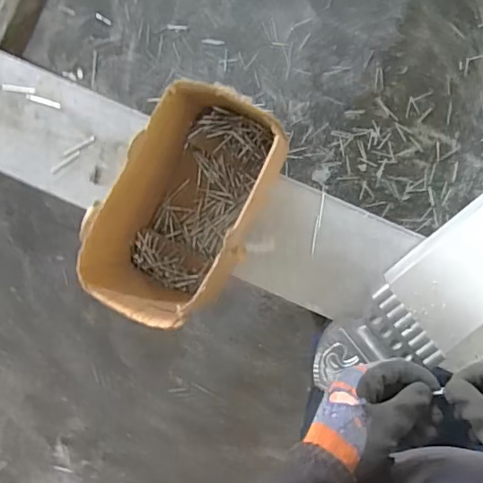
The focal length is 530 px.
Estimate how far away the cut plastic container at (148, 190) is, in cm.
63.3
